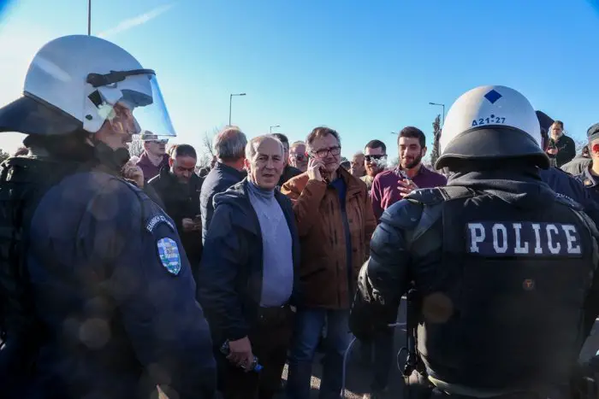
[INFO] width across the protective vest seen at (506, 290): 0.44 m
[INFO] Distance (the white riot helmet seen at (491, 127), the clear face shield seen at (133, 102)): 0.92 m
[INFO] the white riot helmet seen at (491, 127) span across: 0.25 m
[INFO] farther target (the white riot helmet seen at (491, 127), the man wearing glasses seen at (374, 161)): the man wearing glasses
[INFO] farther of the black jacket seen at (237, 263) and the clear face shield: the black jacket
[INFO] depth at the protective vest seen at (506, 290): 1.20 m
